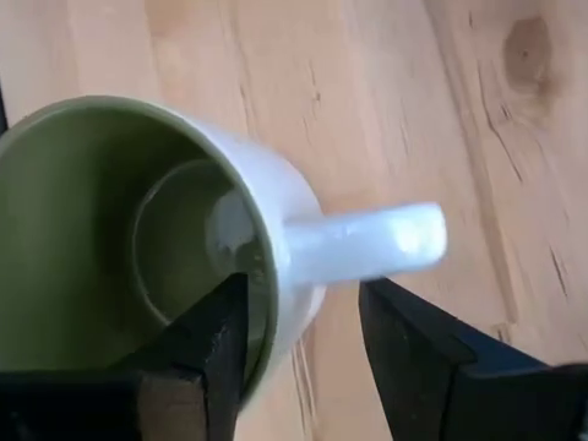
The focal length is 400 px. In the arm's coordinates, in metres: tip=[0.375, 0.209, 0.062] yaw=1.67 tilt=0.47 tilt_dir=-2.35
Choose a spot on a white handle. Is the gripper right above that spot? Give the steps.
White handle: at (366, 239)
Going straight down, the gripper lands at: (306, 288)
Error right in the image ~ 0.018 m
Error up in the image ~ 0.014 m
Image right, in the arm's axes = (cos(yaw), sin(yaw)) = (cos(1.67), sin(1.67)) = (-0.099, 0.995)
Image up, in the arm's axes = (-sin(yaw), cos(yaw)) = (-0.995, -0.099)
Move = error right * image right + error up * image up = 0.018 * (-0.099, 0.995) + 0.014 * (-0.995, -0.099) = (-0.016, 0.017) m
New position = tip + move = (0.375, 0.209) + (-0.016, 0.017) = (0.359, 0.226) m
Length of the move = sqrt((-0.016)**2 + 0.017**2) = 0.023 m
Lined up (within 0.02 m)? 0.023 >= 0.02, so no
